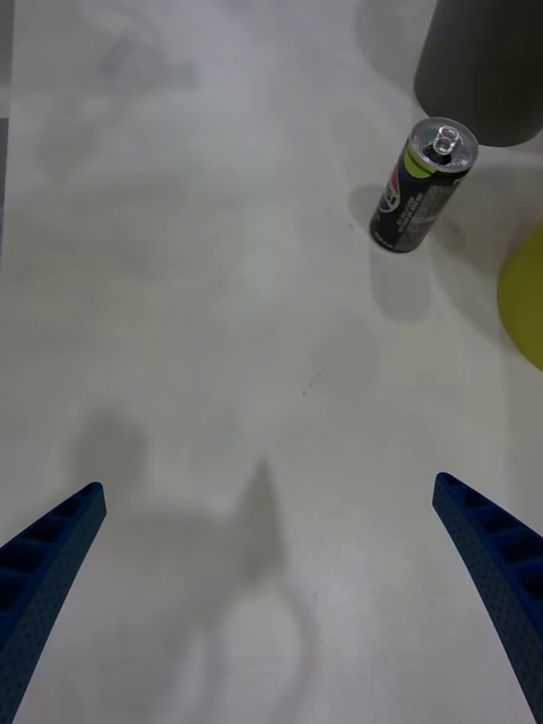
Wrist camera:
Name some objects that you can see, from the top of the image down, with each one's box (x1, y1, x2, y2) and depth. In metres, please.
1. dark gray cylinder: [415, 0, 543, 146], 0.407 m
2. black soda can: [370, 118, 479, 252], 0.320 m

